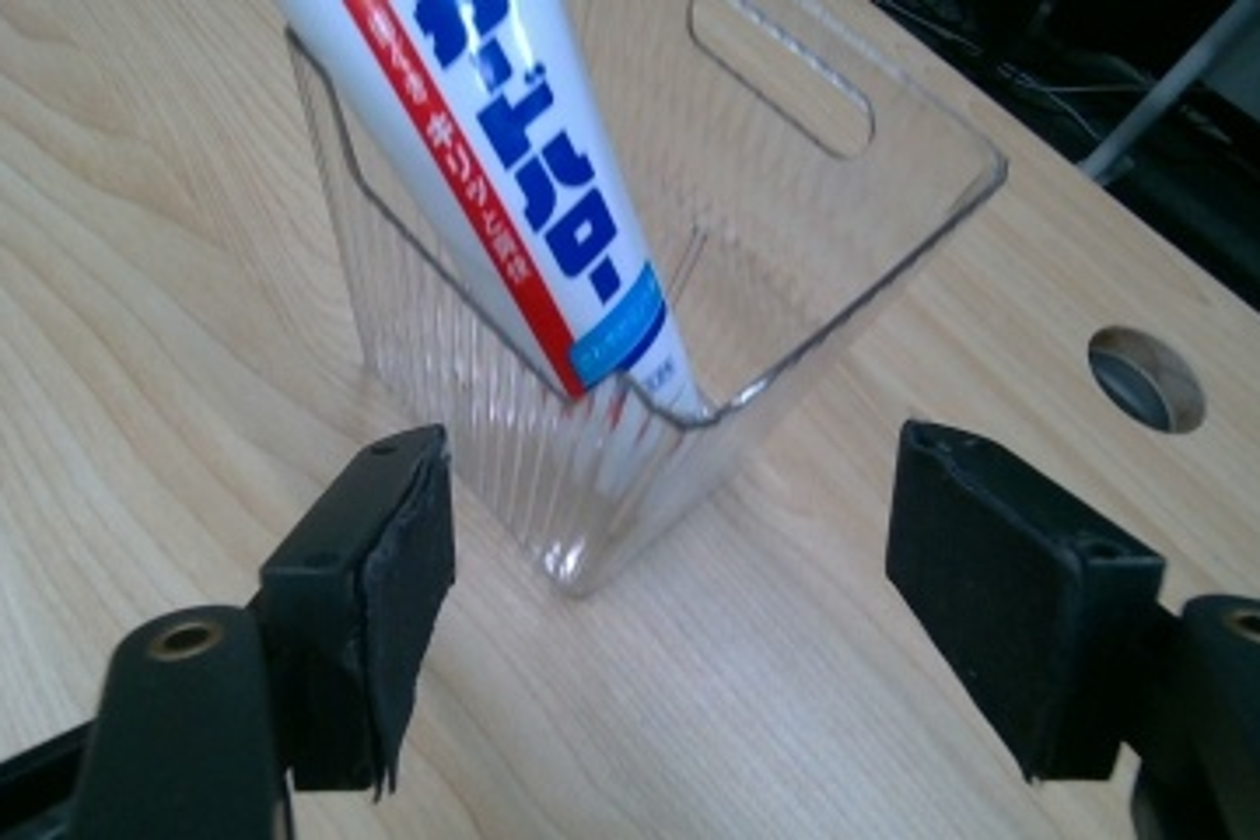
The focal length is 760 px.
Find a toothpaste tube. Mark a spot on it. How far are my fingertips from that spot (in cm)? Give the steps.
Where the fingertips would meet: at (671, 463), depth: about 11.2 cm
Toothpaste tube: at (456, 71), depth: about 14.1 cm
Forward = object depth - fingertip depth = 14.1 - 11.2 = 2.9 cm
Right of the fingertips: about -3.8 cm
Down from the fingertips: about -7.1 cm
Total distance = sqrt(forward^2 + right^2 + down^2) = sqrt(2.9^2 + (-3.8)^2 + (-7.1)^2) = 8.6 cm
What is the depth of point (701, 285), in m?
0.225
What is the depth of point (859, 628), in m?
0.217
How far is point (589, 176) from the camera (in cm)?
16.1
